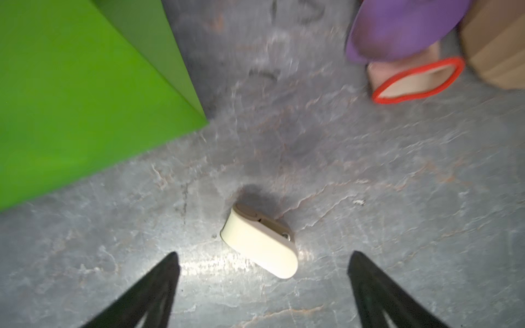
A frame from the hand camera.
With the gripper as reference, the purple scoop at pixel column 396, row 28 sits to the right.
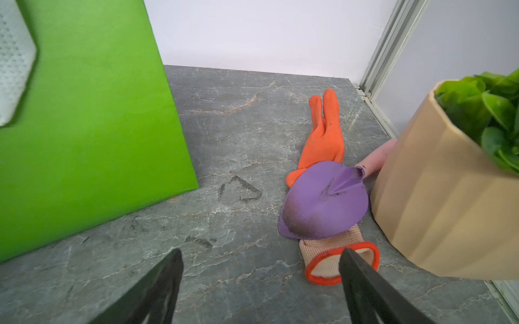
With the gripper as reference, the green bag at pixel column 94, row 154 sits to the left.
